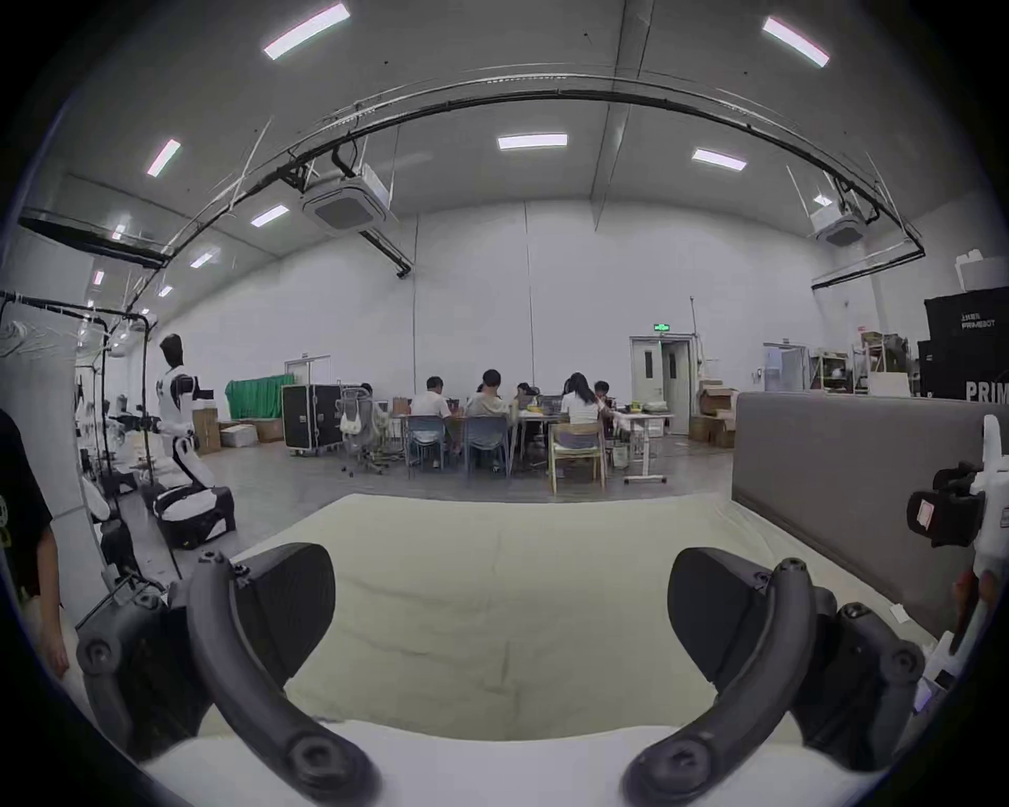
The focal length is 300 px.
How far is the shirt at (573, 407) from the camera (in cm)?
303.0
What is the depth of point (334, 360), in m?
6.550
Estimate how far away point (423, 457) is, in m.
4.240
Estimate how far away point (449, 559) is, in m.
0.873
